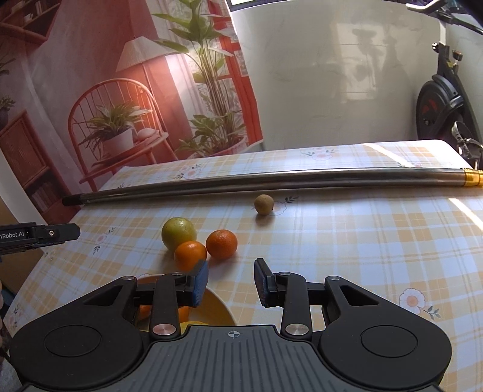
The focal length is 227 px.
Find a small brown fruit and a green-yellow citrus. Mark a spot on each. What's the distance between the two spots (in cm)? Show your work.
Small brown fruit: at (264, 204), depth ≈ 30.0 cm
Green-yellow citrus: at (178, 233), depth ≈ 27.8 cm
Gap in the image plane ≈ 11.6 cm
Depth gap = 30.0 − 27.8 = 2.2 cm
Total distance = √(gap in the image plane² + depth gap²) = √(11.6² + 2.2²) = 11.8 cm
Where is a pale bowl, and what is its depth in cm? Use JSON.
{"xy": [217, 311], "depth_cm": 19.5}
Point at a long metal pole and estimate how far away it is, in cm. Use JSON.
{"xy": [271, 180], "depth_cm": 33.3}
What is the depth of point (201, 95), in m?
0.945
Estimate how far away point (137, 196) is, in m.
0.435
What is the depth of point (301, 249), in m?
0.249
